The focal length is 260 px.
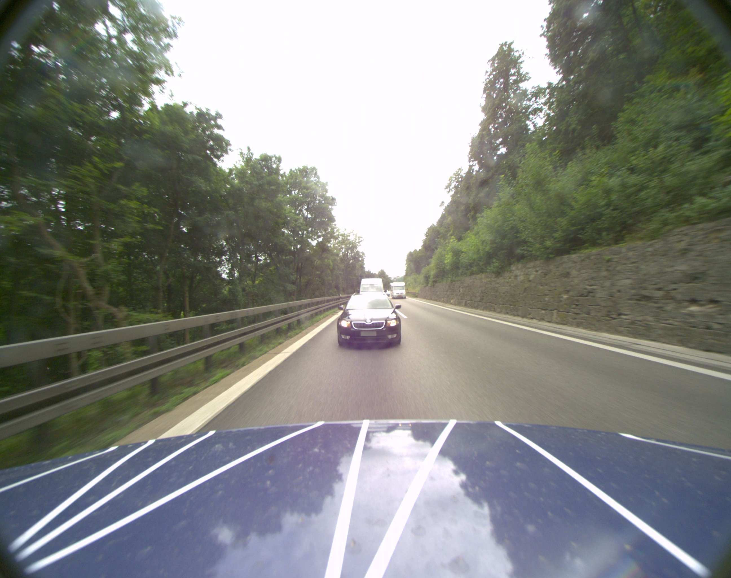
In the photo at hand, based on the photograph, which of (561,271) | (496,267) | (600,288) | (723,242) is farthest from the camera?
(496,267)

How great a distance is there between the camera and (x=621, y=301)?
23.4ft

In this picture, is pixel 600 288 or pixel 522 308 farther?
pixel 522 308

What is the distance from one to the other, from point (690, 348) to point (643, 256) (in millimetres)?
2593

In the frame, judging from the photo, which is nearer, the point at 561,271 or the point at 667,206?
the point at 667,206

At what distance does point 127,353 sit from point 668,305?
10.6 metres

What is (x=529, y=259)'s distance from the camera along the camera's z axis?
1188 cm

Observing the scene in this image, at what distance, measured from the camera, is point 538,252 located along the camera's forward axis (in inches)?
426

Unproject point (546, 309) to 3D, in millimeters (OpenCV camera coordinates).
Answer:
(7024, 695, 10051)

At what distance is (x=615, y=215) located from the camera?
783 centimetres

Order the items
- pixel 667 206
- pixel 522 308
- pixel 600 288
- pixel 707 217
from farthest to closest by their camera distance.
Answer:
pixel 522 308 → pixel 600 288 → pixel 667 206 → pixel 707 217

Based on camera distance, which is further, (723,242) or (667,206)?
(667,206)

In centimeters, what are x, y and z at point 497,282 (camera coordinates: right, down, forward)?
(738, -51, 1453)

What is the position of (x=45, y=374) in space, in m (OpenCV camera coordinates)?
(-3.14, 0.81, 2.51)

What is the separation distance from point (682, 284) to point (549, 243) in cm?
467

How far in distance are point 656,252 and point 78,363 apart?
11315mm

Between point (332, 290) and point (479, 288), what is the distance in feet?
116

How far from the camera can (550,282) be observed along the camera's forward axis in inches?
403

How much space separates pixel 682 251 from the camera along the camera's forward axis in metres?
5.95

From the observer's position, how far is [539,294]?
10.7 meters

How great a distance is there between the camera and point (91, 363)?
292 centimetres

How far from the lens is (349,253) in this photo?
65.4 m

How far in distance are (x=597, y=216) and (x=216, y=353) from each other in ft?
39.5
